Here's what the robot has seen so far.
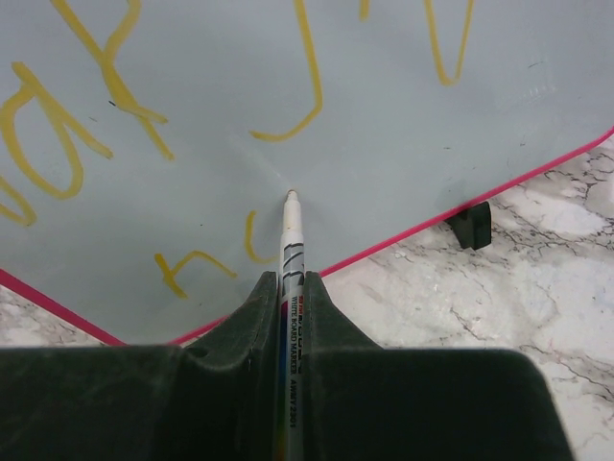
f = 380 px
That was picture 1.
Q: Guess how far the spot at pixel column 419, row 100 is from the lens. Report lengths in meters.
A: around 0.17 metres
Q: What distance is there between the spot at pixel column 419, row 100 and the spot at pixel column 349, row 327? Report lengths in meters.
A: around 0.12 metres
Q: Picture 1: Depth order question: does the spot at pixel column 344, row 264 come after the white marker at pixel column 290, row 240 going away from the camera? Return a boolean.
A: true
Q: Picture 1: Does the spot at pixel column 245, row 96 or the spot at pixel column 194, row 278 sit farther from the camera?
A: the spot at pixel column 194, row 278
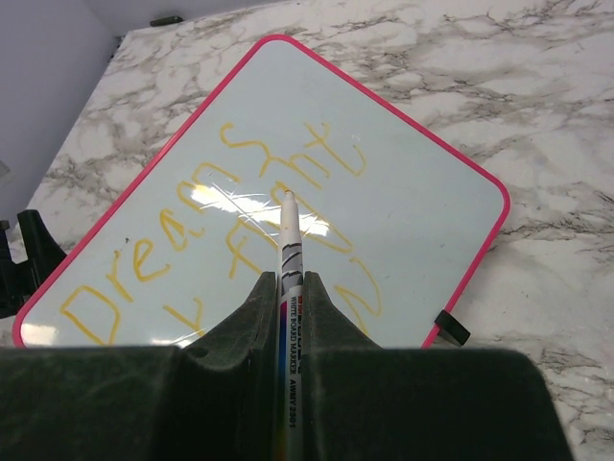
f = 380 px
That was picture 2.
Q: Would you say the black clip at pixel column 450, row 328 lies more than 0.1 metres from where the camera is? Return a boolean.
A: true
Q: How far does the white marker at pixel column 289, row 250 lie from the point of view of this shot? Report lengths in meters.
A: around 0.15 metres
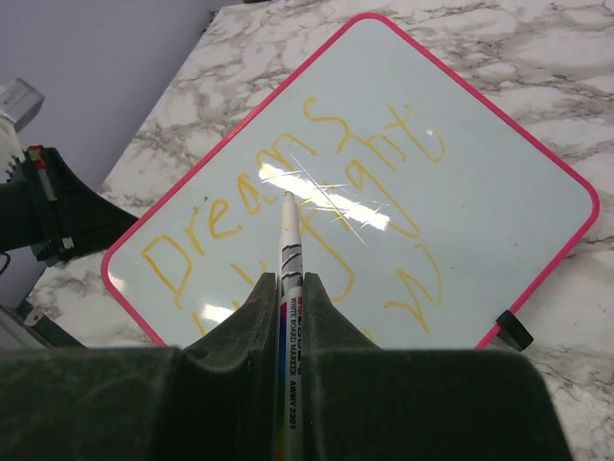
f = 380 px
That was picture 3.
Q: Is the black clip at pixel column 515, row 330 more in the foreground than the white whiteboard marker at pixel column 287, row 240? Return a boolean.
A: false
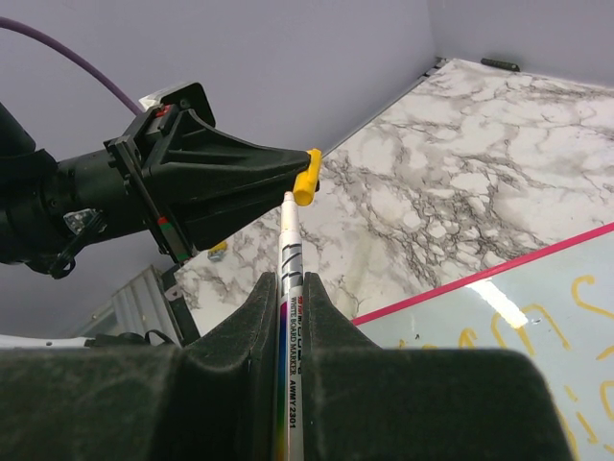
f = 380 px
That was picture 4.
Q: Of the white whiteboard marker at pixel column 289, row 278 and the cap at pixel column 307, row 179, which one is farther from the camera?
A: the cap
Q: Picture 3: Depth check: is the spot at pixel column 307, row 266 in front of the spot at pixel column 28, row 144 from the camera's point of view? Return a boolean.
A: true
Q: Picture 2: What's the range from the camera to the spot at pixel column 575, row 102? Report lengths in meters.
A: around 0.39 metres
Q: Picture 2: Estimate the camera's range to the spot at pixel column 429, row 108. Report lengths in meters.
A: around 0.44 metres
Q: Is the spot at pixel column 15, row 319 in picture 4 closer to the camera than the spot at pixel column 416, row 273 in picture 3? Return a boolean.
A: false
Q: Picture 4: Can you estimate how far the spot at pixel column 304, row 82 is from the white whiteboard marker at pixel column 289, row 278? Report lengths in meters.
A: around 0.63 metres
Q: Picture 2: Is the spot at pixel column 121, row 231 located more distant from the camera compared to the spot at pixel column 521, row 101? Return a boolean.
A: false
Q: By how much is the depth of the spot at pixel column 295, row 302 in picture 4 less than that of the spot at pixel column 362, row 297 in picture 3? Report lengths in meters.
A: 0.20 metres
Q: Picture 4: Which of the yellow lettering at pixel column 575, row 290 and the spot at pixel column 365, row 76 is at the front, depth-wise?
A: the yellow lettering at pixel column 575, row 290
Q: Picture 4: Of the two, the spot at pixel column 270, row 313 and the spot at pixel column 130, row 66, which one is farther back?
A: the spot at pixel column 130, row 66
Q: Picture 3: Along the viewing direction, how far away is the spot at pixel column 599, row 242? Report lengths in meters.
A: around 0.32 metres
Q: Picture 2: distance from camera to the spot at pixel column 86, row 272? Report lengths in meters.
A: around 0.30 metres
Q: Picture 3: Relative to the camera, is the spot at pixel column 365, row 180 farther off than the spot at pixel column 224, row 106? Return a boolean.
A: false
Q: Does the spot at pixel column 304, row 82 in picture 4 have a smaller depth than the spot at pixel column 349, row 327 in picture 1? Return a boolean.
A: false
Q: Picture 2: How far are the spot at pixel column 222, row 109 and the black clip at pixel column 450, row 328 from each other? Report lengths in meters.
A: around 0.27 metres
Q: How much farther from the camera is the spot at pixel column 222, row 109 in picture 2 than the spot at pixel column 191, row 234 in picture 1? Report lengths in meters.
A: 0.15 metres
